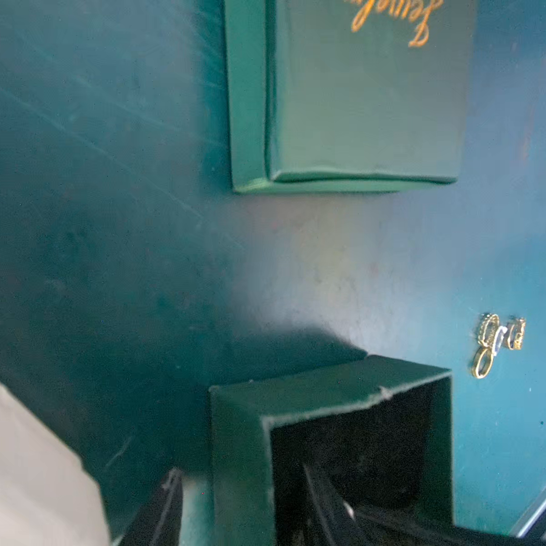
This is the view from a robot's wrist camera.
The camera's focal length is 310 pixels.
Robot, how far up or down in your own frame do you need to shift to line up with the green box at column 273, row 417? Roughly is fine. 3cm up.
